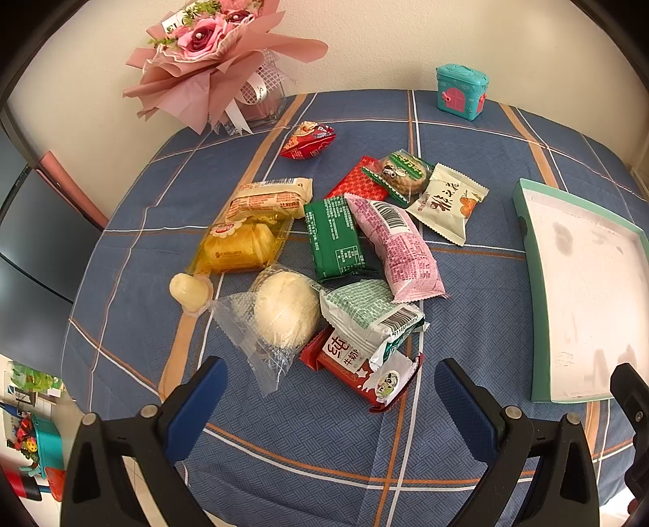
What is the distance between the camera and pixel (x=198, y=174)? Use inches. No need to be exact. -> 15 inches.
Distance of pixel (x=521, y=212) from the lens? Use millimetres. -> 201 millimetres.
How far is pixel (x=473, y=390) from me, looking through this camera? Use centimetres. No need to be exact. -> 7 centimetres.
